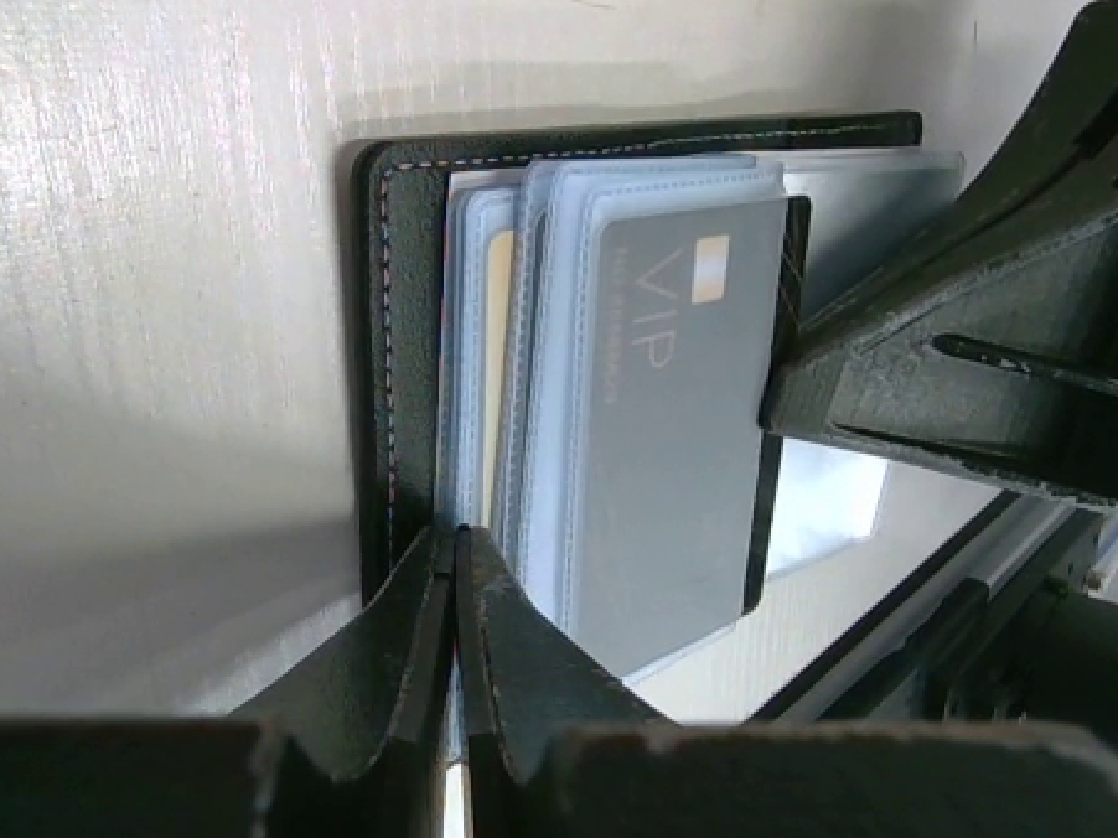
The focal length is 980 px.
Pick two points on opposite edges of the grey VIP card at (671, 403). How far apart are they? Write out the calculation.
Actual size ≈ 7.9 cm
Endpoints: (643, 666), (692, 212)
Size in the image = √((692 − 643)² + (666 − 212)²) = 457 px
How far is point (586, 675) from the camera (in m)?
0.088
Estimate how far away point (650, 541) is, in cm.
16.4
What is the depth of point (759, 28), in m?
0.176
